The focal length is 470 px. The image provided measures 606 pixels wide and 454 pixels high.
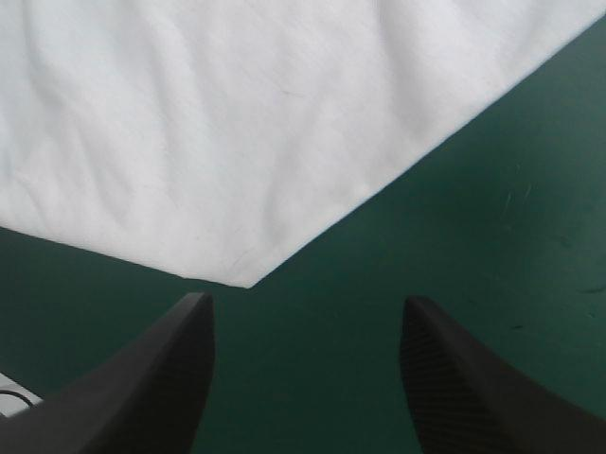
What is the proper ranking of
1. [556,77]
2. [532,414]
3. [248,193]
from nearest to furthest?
[532,414]
[556,77]
[248,193]

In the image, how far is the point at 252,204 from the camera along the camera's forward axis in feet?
0.720

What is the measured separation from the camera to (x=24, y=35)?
0.241 m

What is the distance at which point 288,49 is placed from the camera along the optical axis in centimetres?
19.6

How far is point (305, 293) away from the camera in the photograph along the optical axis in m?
0.222

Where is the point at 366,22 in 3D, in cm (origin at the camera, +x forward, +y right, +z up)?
(18.2, 2.5, 7.1)

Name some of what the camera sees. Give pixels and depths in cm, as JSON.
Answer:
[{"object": "T-shirt", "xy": [227, 142], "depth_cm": 21.6}]

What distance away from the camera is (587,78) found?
0.531ft

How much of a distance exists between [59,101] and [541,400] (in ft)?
0.819

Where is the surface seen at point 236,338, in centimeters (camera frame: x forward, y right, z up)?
(24.2, -3.4, -6.9)

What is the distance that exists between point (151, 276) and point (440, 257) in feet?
0.492

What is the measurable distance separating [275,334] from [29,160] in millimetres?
165

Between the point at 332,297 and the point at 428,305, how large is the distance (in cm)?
10.9

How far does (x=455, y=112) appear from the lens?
0.588 ft

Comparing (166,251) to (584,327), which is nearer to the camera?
(584,327)

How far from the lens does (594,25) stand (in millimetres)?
158

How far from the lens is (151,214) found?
0.788 ft

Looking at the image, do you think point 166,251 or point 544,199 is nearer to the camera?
point 544,199
